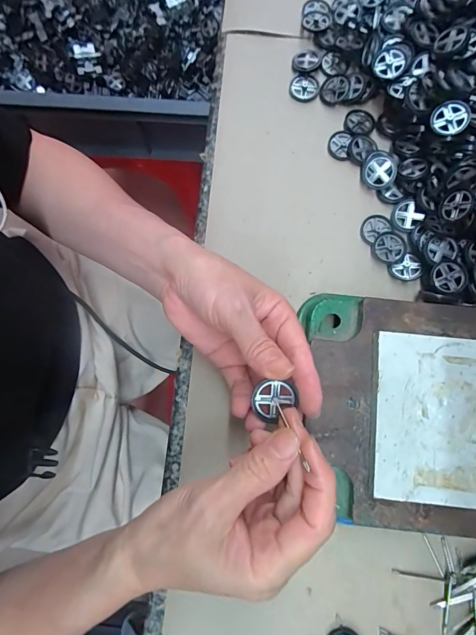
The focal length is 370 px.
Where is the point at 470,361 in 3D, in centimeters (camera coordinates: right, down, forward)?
(15.6, 3.0, 24.5)

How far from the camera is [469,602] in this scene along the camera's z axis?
25.7 cm

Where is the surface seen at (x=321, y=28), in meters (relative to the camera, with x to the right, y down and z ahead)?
(0.080, -0.275, 0.354)

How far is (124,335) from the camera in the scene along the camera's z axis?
456mm

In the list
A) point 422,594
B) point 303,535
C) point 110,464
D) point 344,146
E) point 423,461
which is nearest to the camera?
point 303,535

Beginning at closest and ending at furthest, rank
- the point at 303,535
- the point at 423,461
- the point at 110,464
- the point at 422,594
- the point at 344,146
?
the point at 303,535 → the point at 423,461 → the point at 422,594 → the point at 344,146 → the point at 110,464

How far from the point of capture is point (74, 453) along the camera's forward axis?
42.1cm

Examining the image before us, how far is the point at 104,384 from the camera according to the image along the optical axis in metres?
0.415

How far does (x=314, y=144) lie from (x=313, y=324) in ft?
0.562

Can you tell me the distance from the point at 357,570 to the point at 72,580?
195 millimetres

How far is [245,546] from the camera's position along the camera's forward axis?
0.182 metres

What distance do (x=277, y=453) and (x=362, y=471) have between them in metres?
0.090

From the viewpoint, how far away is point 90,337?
1.349 ft

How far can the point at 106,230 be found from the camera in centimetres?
28.5

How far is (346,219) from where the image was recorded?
321 mm

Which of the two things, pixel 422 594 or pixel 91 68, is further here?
pixel 91 68

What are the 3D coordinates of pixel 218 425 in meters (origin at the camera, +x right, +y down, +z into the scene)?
(-0.015, 0.087, 0.294)

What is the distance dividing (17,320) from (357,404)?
0.306 meters

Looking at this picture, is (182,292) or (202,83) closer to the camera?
(182,292)

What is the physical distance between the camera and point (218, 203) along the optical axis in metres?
0.329

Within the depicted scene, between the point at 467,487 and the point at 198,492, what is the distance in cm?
17.1

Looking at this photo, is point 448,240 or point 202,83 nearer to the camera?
point 448,240
